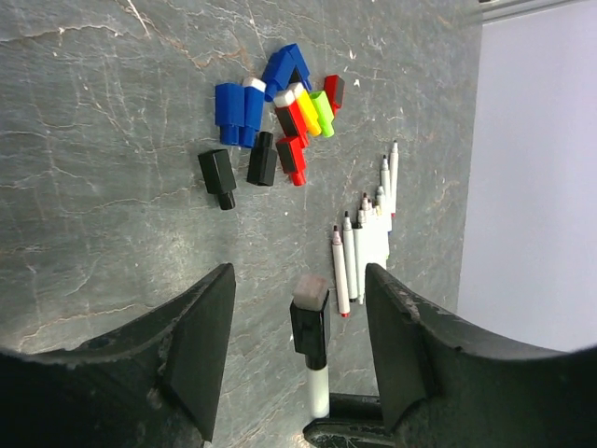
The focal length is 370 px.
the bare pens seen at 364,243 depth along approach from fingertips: 0.128 metres
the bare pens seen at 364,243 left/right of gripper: right
